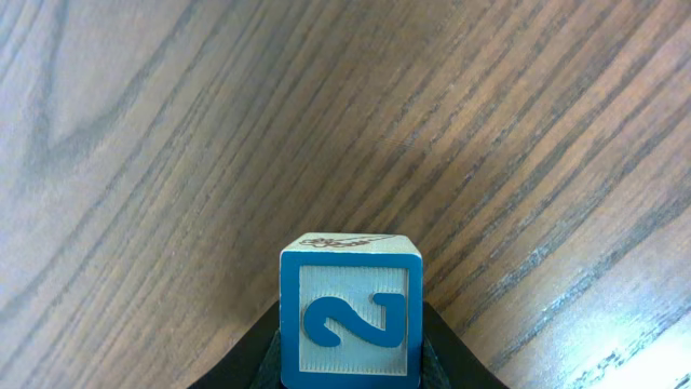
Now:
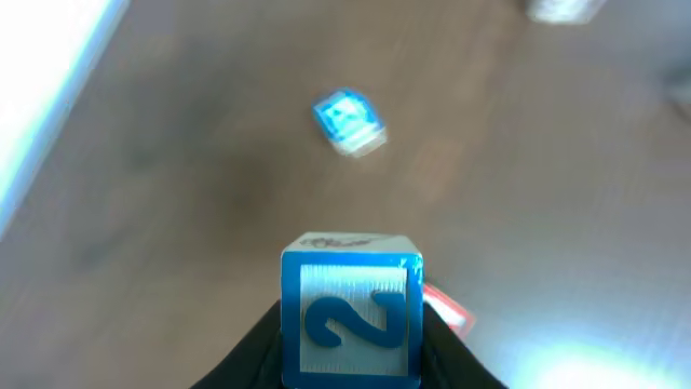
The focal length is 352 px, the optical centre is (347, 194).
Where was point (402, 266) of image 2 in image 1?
moved
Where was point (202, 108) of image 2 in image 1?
out of view
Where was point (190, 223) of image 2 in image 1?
[233, 130]
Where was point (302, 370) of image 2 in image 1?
moved
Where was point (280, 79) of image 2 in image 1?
out of view
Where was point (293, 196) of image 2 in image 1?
[502, 116]
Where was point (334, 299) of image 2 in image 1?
moved
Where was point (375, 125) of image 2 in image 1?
out of view
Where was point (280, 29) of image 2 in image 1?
out of view
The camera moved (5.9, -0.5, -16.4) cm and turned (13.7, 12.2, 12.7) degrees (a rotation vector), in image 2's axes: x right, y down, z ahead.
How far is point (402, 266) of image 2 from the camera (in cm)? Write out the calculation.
Match in image 1: it moved, so can't triangulate
Depth by eye ~ 7.2 cm
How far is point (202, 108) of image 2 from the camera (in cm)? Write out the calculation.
Match in image 1: out of view, so can't triangulate
Depth by eye ~ 29.1 cm
